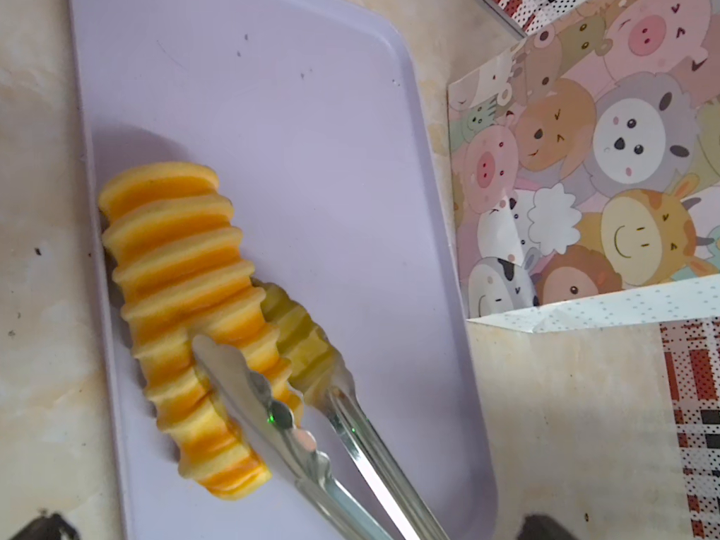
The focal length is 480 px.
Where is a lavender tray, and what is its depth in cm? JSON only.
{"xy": [248, 96], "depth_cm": 29.4}
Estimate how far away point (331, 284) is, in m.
0.31
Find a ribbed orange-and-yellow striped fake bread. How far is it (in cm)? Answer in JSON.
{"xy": [183, 294], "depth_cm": 19.9}
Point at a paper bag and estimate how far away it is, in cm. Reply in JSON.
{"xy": [704, 110], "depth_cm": 27.5}
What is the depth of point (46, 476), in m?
0.19
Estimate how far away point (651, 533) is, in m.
0.53
